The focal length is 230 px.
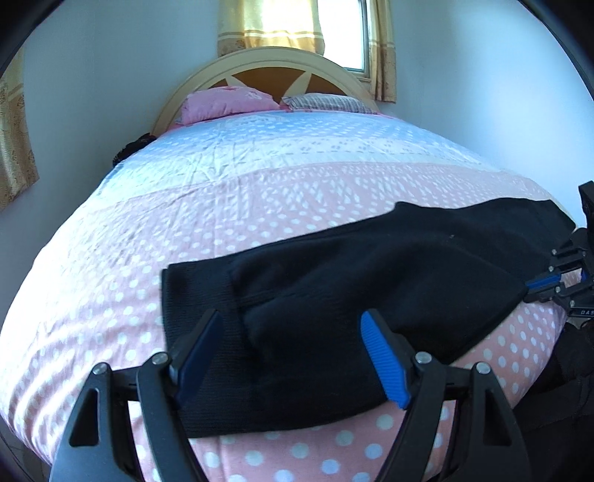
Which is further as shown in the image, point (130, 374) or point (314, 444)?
point (314, 444)

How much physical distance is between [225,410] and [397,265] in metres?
0.15

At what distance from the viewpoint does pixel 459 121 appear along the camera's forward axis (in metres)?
1.35

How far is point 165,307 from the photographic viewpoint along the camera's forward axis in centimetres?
13.4

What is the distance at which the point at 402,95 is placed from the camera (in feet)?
5.26

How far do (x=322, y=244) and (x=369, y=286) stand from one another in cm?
5.1

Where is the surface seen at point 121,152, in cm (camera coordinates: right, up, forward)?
(-113.2, 68.0, 109.8)

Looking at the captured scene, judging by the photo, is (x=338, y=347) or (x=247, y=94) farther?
(x=247, y=94)

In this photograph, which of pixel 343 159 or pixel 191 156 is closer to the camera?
pixel 343 159

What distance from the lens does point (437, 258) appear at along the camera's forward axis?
0.558ft

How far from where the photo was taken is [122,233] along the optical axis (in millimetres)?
239

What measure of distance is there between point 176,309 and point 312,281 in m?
0.09

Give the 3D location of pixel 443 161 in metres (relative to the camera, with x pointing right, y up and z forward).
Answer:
(0.406, 0.245, 0.469)

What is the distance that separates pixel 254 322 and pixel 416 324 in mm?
104

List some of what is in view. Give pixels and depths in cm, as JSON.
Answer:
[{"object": "headboard", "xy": [259, 66], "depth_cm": 127.3}, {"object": "pink pillow", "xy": [226, 101], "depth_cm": 108.1}, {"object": "black pants", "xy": [371, 267], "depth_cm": 16.0}, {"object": "bed", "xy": [259, 178], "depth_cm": 34.3}]

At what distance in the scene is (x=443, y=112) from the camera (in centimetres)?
148.8

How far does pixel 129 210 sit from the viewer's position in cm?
29.0

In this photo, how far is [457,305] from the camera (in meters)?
0.14
